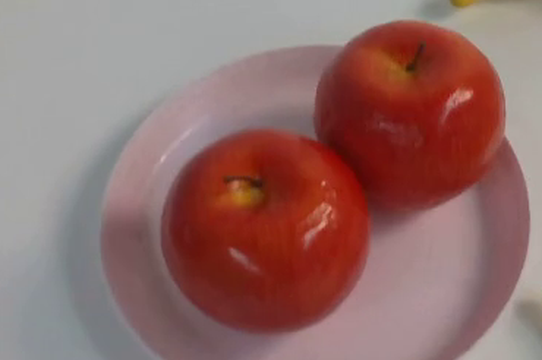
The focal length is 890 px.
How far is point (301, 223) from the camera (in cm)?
31.3
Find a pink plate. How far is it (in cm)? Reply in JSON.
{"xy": [435, 284], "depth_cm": 37.3}
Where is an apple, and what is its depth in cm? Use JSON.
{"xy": [264, 218], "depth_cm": 31.4}
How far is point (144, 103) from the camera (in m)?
0.448
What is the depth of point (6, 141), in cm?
43.8
